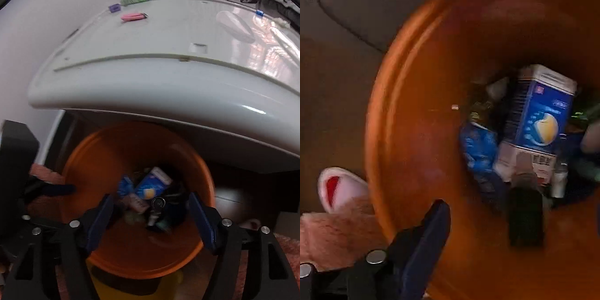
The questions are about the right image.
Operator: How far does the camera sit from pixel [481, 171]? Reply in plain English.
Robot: The z-distance from the camera to pixel [481, 171] is 28.9 cm.
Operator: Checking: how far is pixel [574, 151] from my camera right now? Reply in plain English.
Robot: The z-distance from the camera to pixel [574, 151] is 29.1 cm.
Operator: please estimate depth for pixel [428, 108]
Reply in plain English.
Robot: The distance from the camera to pixel [428, 108] is 18.8 cm.
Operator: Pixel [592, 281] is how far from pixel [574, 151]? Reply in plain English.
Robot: Measured in 3D, the distance from pixel [574, 151] to pixel [592, 281] is 16.4 cm.
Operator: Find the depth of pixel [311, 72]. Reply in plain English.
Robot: The camera depth at pixel [311, 72] is 42.7 cm.
